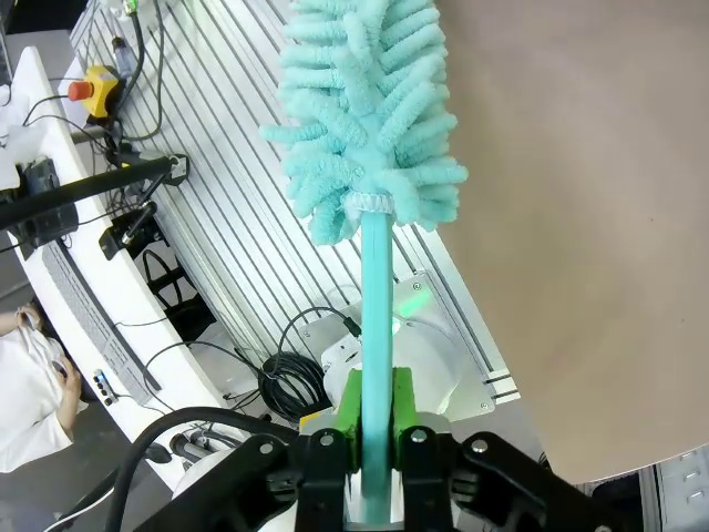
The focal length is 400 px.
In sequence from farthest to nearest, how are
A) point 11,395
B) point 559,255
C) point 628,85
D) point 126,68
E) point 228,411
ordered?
point 11,395 > point 126,68 > point 228,411 > point 559,255 > point 628,85

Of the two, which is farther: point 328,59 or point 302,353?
point 302,353

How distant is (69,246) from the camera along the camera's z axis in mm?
616

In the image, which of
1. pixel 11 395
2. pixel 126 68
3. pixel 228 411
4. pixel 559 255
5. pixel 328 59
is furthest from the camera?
pixel 11 395

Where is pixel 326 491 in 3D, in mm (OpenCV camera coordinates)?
(-4, 47, 81)

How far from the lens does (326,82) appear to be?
0.116 meters

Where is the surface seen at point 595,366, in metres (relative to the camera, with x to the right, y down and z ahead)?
(0.233, 0.083, 0.321)

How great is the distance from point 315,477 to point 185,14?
61.7cm

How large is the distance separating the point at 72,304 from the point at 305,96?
2.450 feet

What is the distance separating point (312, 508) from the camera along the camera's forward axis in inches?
3.01

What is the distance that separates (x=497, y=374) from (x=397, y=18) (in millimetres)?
480

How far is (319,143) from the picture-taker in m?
0.120

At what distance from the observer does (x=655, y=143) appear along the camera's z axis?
22.7cm

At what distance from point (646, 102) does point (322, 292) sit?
485 millimetres

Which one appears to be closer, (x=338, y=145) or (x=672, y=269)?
(x=338, y=145)

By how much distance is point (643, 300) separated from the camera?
0.908 feet

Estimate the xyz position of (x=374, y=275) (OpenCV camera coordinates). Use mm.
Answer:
(9, -1, 119)

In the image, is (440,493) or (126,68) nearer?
(440,493)

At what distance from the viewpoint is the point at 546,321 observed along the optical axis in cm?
33.2

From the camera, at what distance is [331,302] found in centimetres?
60.1

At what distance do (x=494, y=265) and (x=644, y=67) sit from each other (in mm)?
213

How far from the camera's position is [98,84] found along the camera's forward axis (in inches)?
19.75

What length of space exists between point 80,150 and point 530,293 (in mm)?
740
